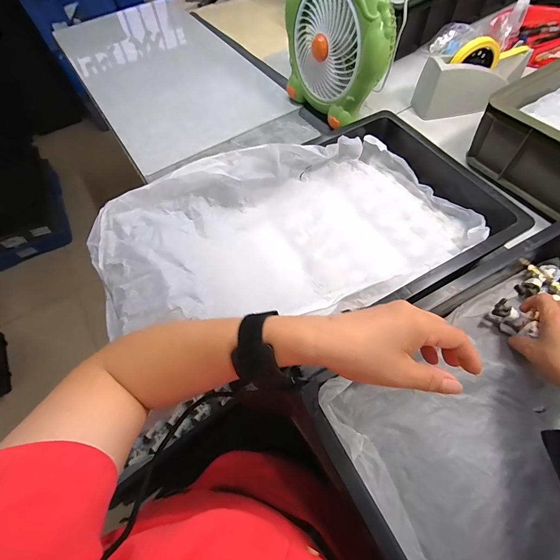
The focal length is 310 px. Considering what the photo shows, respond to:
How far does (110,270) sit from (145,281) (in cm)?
5.7

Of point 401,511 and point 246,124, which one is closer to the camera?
point 401,511

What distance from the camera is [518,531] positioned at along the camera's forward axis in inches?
12.57

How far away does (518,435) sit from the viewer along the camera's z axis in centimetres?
36.4

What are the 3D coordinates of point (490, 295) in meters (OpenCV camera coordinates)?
(0.299, 0.021, 0.442)

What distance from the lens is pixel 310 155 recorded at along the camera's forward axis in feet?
1.59

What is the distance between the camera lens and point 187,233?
418 millimetres

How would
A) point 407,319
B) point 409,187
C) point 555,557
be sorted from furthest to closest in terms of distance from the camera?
point 409,187
point 555,557
point 407,319

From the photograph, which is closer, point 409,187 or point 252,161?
point 252,161

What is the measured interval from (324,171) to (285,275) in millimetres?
211

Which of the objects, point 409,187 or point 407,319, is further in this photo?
point 409,187

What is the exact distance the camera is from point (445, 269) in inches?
14.92

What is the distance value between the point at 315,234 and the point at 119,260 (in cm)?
27.0

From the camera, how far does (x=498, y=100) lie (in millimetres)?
489

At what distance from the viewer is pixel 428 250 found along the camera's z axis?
45.3cm

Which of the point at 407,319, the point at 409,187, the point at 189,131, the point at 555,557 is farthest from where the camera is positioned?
the point at 189,131

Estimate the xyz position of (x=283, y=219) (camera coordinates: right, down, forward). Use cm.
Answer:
(0.5, -9.3, 47.8)

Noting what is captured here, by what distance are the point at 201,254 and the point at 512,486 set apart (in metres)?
0.44

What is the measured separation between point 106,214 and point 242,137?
337 mm

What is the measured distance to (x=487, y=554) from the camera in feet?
1.02

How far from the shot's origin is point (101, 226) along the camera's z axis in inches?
15.71

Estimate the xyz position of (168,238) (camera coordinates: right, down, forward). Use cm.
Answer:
(-14.4, -5.4, 40.4)

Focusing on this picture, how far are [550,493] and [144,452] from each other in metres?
0.80
